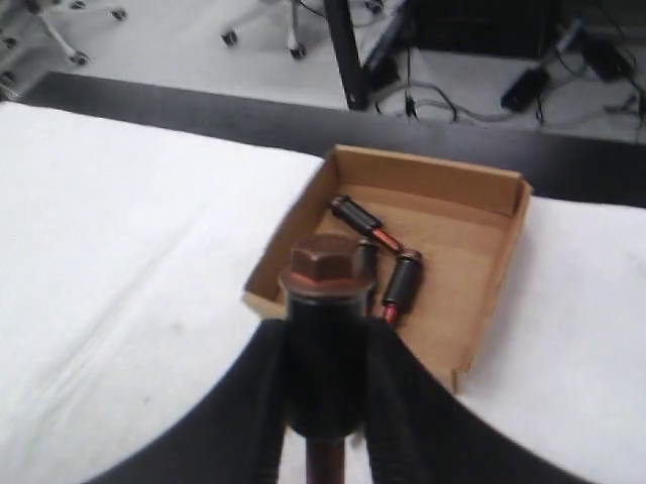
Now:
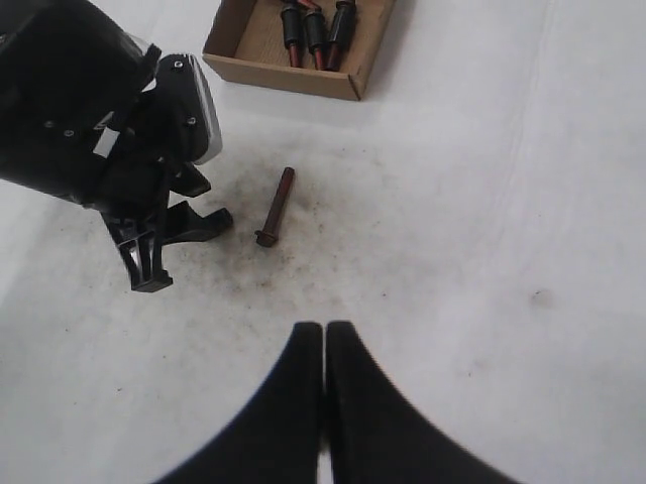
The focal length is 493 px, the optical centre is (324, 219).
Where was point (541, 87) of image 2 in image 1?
out of view
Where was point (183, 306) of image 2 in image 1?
out of view
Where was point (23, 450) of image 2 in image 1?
out of view
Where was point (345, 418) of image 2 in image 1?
on the gripper
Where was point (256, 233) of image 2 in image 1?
out of view
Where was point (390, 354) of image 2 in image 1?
out of view
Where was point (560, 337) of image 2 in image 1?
out of view
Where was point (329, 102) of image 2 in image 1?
hidden
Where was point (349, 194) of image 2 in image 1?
out of view
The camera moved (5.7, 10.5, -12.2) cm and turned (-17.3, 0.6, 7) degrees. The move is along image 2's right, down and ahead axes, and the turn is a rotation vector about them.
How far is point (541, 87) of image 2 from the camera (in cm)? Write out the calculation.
Same point in image 1: out of view, so can't triangulate
Depth by eye ≈ 41.0 cm
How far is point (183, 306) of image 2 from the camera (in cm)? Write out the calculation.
Same point in image 1: out of view, so can't triangulate
Depth by eye ≈ 44.0 cm
